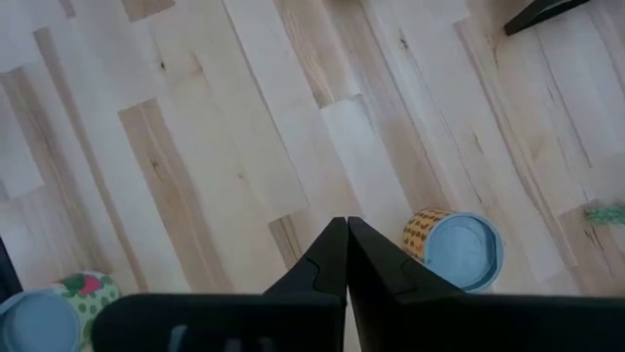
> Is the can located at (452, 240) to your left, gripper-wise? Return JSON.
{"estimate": false}
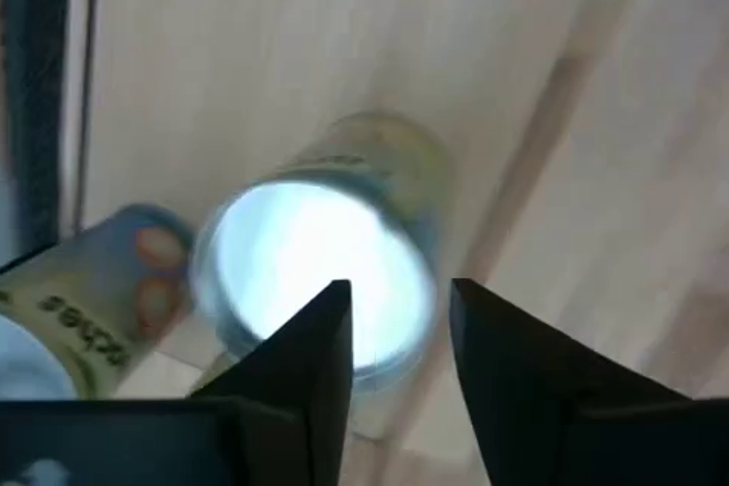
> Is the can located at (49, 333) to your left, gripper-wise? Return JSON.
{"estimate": true}
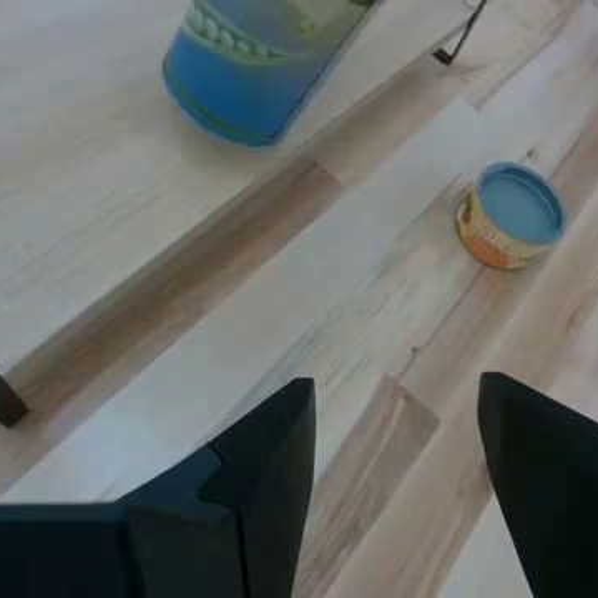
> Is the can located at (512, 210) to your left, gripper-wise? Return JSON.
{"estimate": false}
